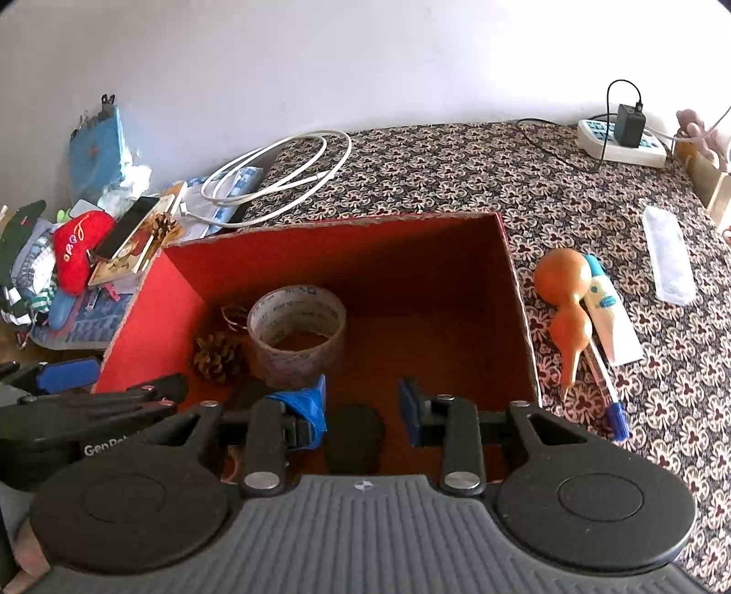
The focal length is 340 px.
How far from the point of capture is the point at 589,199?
0.372 metres

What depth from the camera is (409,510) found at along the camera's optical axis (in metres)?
0.049

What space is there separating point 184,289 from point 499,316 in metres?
0.281

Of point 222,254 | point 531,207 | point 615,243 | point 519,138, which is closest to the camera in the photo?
point 222,254

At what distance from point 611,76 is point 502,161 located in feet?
1.071

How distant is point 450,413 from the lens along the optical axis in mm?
84

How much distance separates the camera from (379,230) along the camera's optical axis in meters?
0.242

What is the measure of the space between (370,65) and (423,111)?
132 millimetres

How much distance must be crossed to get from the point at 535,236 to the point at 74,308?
78.0cm

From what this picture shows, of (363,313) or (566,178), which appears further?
(566,178)

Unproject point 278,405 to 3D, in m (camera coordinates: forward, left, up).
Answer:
(0.086, 0.023, -0.029)

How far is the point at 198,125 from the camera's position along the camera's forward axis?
606 mm

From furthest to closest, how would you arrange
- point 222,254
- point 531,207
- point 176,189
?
point 176,189 → point 531,207 → point 222,254

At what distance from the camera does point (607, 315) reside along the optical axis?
0.259 m

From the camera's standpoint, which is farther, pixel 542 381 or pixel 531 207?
pixel 531 207

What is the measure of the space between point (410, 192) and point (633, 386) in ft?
1.186

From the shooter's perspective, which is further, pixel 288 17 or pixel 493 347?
pixel 288 17

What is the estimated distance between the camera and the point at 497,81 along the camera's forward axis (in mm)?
485

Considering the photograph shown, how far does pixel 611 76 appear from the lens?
401mm

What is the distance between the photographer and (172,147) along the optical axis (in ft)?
2.123

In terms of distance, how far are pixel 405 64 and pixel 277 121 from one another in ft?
0.906

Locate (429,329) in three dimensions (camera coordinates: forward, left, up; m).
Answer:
(0.311, -0.060, -0.029)

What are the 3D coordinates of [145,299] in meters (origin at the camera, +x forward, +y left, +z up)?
(0.249, 0.188, -0.001)
